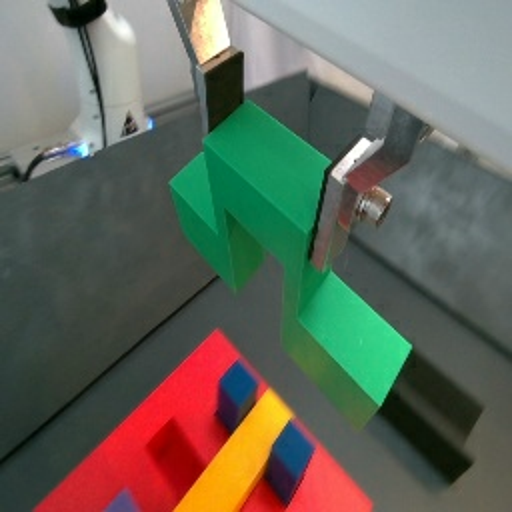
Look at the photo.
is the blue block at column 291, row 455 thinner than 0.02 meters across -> no
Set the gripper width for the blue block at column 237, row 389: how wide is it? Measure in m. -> 0.050 meters
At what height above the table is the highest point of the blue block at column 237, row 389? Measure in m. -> 0.109 meters
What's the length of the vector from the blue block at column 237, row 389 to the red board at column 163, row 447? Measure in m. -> 0.121 meters
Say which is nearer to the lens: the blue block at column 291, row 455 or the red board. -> the blue block
